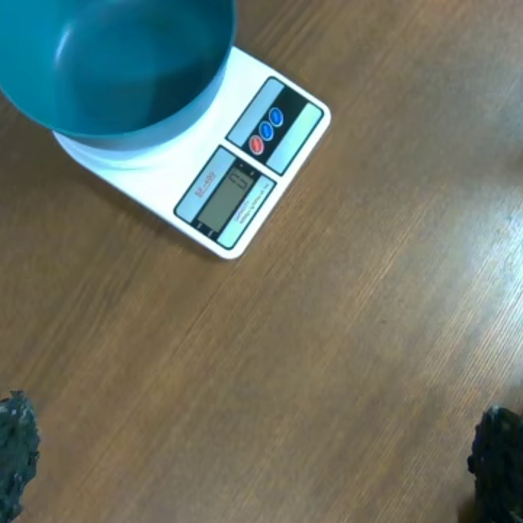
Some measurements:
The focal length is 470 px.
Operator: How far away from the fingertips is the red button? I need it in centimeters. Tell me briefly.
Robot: The red button is 31.4 centimetres away.
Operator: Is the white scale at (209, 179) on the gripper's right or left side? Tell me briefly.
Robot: Pretty sure it's left.
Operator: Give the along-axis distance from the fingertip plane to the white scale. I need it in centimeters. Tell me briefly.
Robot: About 29.6 centimetres.
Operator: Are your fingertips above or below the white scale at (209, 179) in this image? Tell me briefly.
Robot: In the image, the fingertips are below the white scale at (209, 179).
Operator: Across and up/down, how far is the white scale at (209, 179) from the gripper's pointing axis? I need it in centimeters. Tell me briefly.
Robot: Move 4.3 centimetres to the left and 3.4 centimetres down.
